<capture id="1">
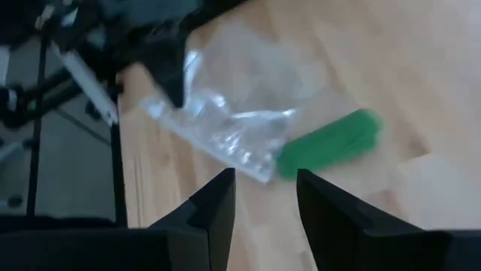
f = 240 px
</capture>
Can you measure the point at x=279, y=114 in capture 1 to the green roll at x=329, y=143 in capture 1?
80 mm
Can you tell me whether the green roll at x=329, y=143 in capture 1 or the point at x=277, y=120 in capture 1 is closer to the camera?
the green roll at x=329, y=143 in capture 1
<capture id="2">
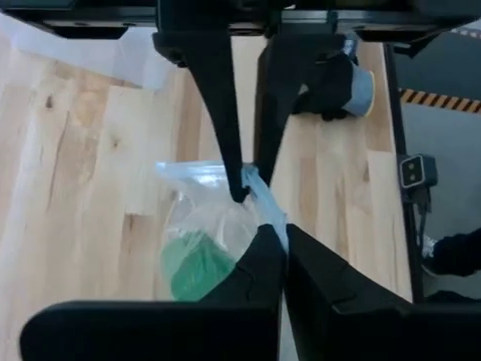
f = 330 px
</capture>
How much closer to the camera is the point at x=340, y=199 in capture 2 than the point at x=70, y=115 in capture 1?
1133 mm
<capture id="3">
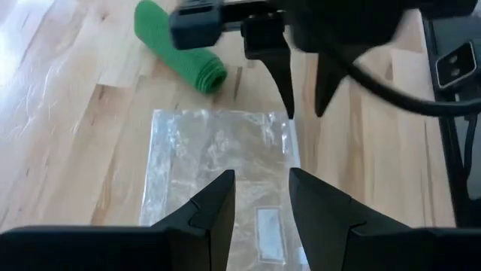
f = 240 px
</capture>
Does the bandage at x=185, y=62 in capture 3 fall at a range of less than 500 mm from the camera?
yes
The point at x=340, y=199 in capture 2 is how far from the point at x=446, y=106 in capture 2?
1528 mm
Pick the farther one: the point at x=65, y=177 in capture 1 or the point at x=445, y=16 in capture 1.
the point at x=65, y=177 in capture 1
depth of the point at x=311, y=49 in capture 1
350 mm
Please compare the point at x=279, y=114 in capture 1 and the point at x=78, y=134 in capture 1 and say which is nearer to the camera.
the point at x=279, y=114 in capture 1
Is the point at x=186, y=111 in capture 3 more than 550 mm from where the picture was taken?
no
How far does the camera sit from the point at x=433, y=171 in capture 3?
271 mm
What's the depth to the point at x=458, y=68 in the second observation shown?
1668 mm
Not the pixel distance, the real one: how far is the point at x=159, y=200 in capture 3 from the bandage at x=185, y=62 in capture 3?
142 mm
